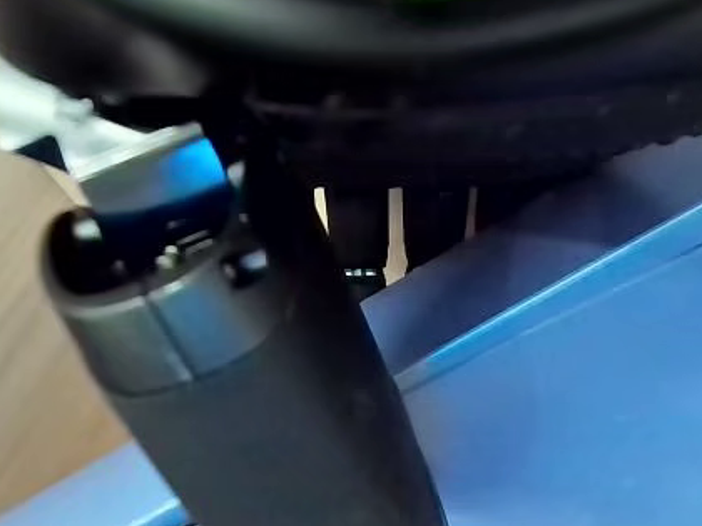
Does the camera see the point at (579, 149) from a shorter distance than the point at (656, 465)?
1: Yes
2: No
1: Yes
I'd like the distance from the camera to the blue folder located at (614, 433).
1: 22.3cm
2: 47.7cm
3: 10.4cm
3: 10.4cm
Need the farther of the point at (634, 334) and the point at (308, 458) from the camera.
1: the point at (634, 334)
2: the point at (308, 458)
1: the point at (634, 334)
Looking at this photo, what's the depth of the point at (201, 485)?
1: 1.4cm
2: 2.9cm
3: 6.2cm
3: 6.2cm
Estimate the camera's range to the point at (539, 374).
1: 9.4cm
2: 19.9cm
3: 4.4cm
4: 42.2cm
1: 9.4cm
